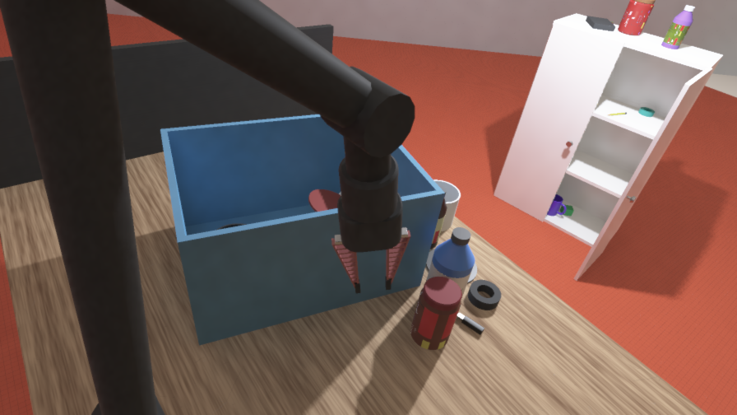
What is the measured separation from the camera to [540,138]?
2030 mm

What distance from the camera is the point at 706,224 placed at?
2340mm

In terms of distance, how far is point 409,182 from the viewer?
2.612 feet

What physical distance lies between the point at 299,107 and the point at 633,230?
1841 millimetres

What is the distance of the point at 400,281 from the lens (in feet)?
2.663

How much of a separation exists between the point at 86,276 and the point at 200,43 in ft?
0.592

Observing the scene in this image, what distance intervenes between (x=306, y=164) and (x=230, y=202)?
0.173 metres

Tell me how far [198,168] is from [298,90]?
0.566 meters

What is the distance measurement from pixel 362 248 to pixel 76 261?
29.5cm

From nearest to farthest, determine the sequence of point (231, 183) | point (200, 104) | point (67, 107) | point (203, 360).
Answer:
point (67, 107)
point (203, 360)
point (231, 183)
point (200, 104)

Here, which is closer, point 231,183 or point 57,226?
point 57,226

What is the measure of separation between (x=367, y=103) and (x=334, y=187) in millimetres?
625

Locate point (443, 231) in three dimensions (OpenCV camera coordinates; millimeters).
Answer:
(166, 54, 981)

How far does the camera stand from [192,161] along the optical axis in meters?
0.820

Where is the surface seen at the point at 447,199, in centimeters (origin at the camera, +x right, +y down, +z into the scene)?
(18.1, -1.8, 101.2)

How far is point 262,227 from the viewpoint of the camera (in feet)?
1.981

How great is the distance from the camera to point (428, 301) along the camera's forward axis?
678mm

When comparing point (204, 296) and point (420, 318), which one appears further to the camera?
point (420, 318)

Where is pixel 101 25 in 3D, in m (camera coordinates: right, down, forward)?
(-0.144, -0.098, 0.240)

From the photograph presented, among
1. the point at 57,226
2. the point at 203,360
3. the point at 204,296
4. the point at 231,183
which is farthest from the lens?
the point at 231,183

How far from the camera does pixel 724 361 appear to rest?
5.389 ft

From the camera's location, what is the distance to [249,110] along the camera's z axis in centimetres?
119.0
